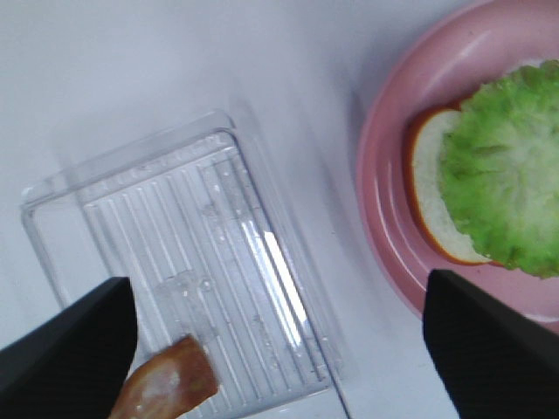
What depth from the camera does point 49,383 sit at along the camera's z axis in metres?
0.08

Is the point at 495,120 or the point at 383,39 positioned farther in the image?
the point at 383,39

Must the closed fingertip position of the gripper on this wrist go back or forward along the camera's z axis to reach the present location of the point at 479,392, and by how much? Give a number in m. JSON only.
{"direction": "back", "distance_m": 0.027}

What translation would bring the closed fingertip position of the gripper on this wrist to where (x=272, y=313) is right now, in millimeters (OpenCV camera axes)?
(-3, 51, 170)

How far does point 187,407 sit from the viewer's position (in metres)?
0.29

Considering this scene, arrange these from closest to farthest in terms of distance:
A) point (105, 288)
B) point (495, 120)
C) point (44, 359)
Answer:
point (44, 359) < point (105, 288) < point (495, 120)

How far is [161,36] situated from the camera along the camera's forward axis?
0.922 feet

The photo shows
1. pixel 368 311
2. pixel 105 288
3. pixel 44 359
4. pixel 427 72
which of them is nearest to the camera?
pixel 44 359

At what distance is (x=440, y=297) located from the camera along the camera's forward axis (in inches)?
4.35

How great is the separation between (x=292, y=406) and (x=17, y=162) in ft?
0.82

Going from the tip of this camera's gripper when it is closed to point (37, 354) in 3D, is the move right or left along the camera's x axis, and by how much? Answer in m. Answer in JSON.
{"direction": "left", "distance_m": 0.044}

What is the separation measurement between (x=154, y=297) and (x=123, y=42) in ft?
0.56

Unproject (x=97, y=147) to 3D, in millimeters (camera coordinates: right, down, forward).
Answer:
(-121, -29, 291)

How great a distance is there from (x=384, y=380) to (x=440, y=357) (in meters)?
0.20

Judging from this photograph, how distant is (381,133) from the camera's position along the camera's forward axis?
0.865 ft

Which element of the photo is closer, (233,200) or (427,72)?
(427,72)

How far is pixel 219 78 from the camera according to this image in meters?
0.28

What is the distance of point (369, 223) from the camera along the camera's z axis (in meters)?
0.26

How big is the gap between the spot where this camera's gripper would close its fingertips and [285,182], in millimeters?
167

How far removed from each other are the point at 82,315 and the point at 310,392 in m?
0.24

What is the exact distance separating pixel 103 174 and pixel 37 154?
4.7cm

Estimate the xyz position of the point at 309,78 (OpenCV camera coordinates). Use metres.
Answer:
(0.020, -0.071, 0.277)

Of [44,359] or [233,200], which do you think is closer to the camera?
[44,359]

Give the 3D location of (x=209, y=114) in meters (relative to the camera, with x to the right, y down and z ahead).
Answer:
(-0.045, -0.050, 0.284)

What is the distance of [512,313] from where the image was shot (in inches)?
3.69

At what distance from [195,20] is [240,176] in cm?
10.4

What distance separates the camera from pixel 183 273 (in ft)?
0.96
